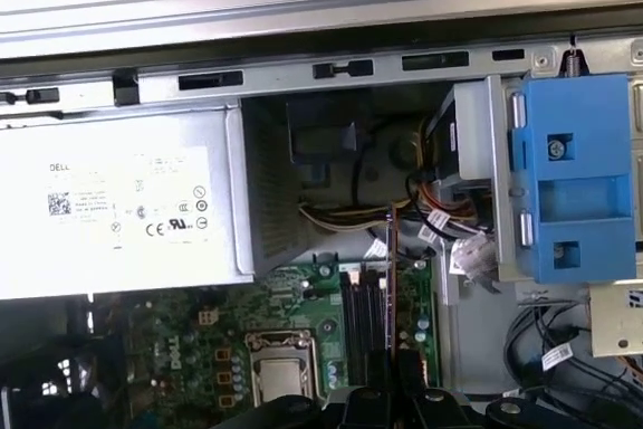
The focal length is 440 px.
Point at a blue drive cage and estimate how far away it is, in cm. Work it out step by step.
Location: (572, 148)
Edges: (568, 78), (577, 282)
Apparent span = sqrt((577 - 568)^2 + (282 - 78)^2) = 204 px
Physical span ≈ 8.1 cm
Depth = focal length * physical span / apparent span = 440 * 8.1 / 204 = 17.5 cm
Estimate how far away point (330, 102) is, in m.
0.187
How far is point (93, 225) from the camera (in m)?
0.195
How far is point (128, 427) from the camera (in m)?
0.296
